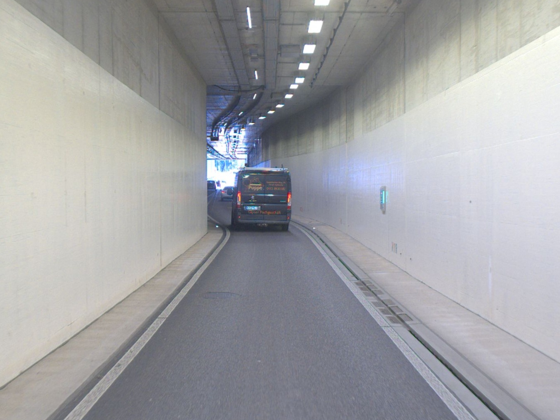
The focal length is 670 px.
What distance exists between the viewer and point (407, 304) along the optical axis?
962 centimetres

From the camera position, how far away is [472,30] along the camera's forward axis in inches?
353

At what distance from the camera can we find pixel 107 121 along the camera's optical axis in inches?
343

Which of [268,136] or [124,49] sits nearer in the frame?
[124,49]

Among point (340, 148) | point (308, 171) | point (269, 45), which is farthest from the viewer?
point (308, 171)

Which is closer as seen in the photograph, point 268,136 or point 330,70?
point 330,70

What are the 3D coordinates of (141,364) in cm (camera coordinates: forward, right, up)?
(620, -128, -136)

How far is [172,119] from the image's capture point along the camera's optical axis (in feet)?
48.1

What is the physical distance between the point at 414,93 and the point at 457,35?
2.87 m

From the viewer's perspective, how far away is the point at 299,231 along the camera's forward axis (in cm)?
2481

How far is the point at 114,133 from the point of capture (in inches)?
360

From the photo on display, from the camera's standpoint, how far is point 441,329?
782cm

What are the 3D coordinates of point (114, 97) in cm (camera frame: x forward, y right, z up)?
(911, -226, 145)

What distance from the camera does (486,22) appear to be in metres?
8.43

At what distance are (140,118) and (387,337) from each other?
5748 mm

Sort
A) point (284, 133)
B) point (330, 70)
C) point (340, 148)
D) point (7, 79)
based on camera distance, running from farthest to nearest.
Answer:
1. point (284, 133)
2. point (340, 148)
3. point (330, 70)
4. point (7, 79)

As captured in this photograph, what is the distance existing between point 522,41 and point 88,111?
16.3ft

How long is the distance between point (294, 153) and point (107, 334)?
29.0 m

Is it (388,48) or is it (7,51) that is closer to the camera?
(7,51)

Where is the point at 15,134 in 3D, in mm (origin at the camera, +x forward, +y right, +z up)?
(5596, -2208, 602)

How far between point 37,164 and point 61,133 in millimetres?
793

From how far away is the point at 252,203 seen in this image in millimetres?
23611

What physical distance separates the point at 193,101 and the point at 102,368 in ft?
44.8
